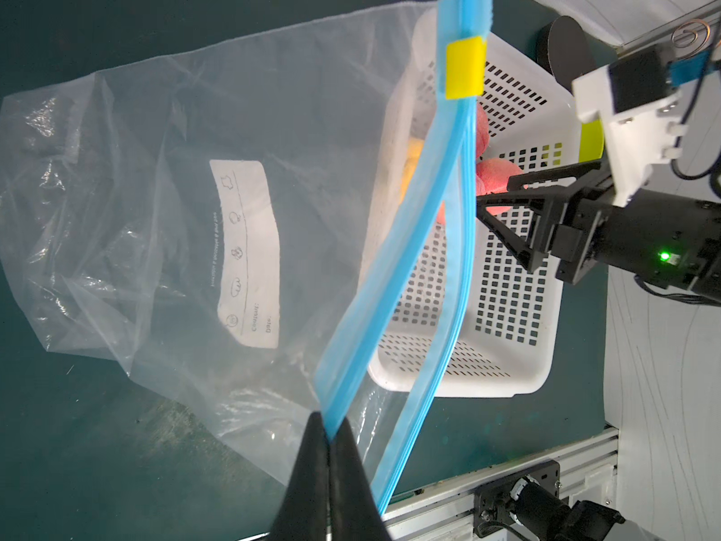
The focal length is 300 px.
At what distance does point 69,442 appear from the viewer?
9.75 inches

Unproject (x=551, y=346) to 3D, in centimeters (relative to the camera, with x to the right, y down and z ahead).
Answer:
(22.9, 8.6, 39.3)

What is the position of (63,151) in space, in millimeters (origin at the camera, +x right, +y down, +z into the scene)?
(-251, -94, 231)

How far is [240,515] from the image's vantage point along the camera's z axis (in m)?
0.324

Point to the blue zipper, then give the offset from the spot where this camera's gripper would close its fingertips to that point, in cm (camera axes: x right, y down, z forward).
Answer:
(398,263), offset (2.0, -5.0, -0.3)

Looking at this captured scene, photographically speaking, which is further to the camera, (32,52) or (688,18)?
(688,18)

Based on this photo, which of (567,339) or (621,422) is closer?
(567,339)

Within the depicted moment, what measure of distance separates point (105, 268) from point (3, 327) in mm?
84

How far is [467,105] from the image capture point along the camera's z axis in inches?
3.35

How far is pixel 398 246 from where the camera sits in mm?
95

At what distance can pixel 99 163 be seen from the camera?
0.244 metres

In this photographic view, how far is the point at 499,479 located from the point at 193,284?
1.765 feet

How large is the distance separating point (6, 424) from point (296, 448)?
0.834ft

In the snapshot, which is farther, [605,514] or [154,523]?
[605,514]

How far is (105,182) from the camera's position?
24.7 cm

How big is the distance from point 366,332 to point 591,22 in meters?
0.780

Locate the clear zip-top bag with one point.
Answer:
[166, 210]

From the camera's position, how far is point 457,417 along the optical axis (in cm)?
46.8

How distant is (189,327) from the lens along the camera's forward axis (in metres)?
0.287
